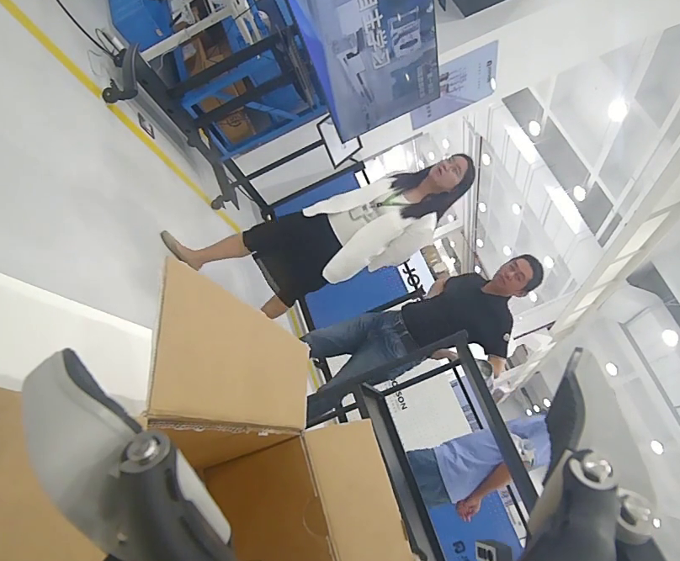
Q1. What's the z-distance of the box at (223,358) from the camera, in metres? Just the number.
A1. 0.358

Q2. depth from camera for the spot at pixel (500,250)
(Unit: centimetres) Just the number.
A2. 667.1

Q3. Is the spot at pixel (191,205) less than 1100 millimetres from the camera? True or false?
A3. false

